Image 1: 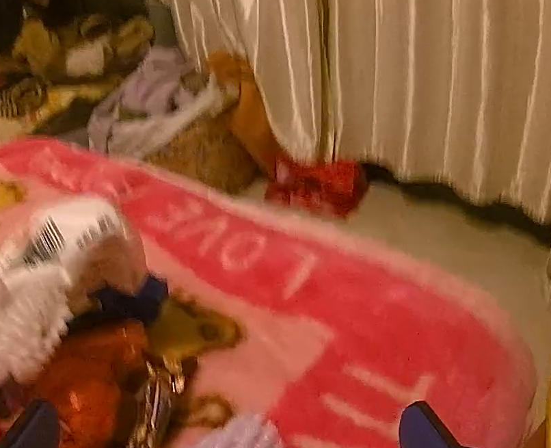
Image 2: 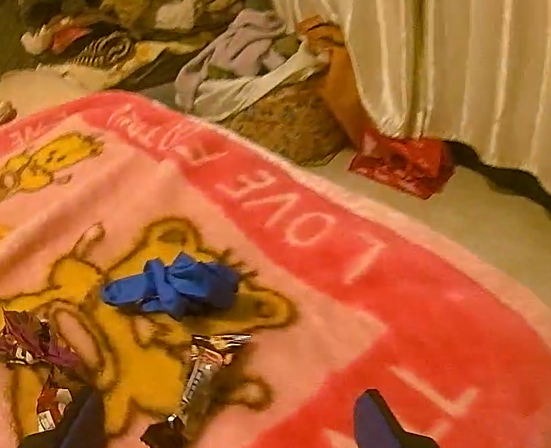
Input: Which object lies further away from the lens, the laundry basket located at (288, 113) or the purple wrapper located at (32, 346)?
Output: laundry basket
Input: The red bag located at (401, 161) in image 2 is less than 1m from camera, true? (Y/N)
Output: N
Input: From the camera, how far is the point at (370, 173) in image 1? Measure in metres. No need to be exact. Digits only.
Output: 1.6
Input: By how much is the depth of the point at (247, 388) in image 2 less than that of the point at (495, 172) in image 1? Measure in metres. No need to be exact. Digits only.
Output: 1.0
